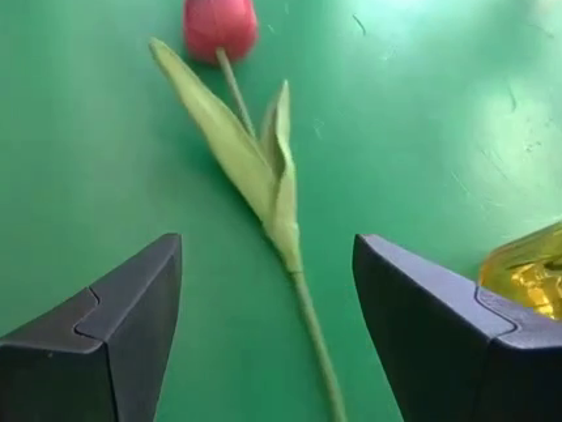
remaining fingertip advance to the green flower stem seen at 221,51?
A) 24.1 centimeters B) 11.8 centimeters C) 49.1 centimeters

B)

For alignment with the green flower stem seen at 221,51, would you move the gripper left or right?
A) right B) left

B)

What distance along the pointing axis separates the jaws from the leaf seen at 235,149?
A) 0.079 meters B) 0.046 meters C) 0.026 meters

A)

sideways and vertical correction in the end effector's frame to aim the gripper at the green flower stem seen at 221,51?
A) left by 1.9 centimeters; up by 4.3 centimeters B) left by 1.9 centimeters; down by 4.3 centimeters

A)

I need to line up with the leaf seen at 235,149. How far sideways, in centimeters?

left by 1.2 centimeters

